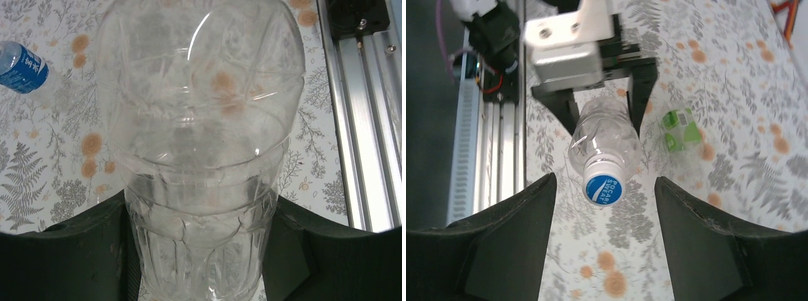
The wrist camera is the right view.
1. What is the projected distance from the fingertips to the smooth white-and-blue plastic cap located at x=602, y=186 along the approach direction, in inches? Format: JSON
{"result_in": 0.3}
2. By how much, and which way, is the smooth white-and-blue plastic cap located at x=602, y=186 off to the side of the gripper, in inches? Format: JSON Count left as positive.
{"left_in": 0.1}
